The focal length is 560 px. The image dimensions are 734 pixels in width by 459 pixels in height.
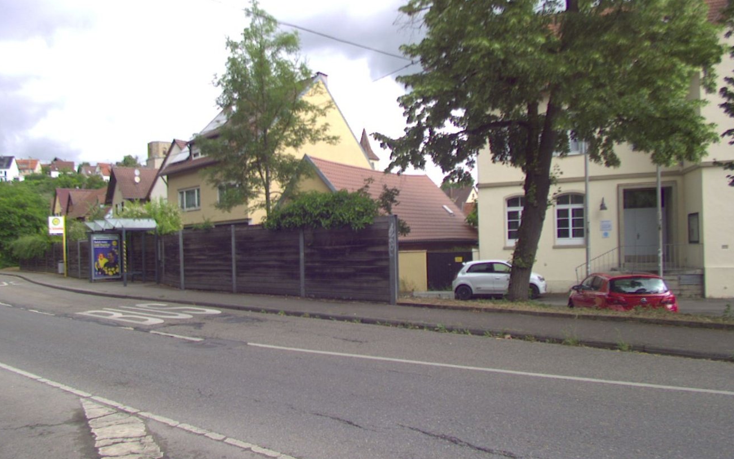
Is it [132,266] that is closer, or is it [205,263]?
[205,263]

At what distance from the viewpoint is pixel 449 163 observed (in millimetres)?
15268

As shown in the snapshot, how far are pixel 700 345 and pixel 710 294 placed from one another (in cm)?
1500

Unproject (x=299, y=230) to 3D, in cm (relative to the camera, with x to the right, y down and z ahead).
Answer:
(-186, 2, 1523)

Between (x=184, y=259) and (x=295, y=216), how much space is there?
5.90 meters

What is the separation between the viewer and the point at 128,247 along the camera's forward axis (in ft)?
82.9

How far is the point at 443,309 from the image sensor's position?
1247 cm

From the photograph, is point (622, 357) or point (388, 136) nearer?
point (622, 357)

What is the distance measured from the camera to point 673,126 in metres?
13.8

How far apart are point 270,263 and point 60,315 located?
5.91 m

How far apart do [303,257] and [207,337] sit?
212 inches

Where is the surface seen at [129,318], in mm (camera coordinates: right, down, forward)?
(-5867, 2125, 13235)

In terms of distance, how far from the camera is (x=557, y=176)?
14.0 m

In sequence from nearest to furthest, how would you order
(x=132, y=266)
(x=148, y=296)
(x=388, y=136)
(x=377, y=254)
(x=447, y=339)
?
(x=447, y=339) → (x=377, y=254) → (x=388, y=136) → (x=148, y=296) → (x=132, y=266)

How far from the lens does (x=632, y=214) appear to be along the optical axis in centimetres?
2502

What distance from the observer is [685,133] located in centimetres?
1401

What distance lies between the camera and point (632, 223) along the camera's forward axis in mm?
25005

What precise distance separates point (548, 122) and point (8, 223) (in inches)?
1784

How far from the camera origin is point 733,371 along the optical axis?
720 centimetres

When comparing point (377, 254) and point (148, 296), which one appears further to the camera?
point (148, 296)

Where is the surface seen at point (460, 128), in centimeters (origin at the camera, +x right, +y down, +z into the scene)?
(285, -304, 1811)

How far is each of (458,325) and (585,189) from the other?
1647cm

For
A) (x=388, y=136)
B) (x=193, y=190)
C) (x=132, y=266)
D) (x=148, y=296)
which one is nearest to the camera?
(x=388, y=136)
